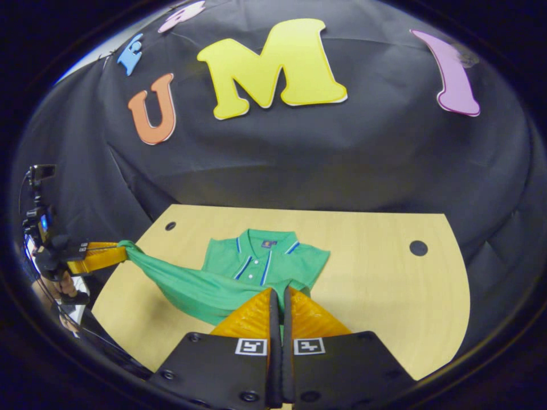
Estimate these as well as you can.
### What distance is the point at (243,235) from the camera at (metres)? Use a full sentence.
From the viewpoint of this photo, the point at (243,235) is 0.541 m away.

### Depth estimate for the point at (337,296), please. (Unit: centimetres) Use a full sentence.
The camera is separated from the point at (337,296) by 32.4 cm.

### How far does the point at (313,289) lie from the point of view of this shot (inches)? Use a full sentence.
The range from the camera to the point at (313,289) is 14.0 in.

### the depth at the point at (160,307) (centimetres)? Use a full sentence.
The point at (160,307) is at a depth of 35.4 cm.

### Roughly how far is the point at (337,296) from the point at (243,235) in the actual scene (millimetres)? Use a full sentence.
The 3D distance between the point at (337,296) and the point at (243,235) comes to 331 mm.

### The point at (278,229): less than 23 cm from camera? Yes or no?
No.

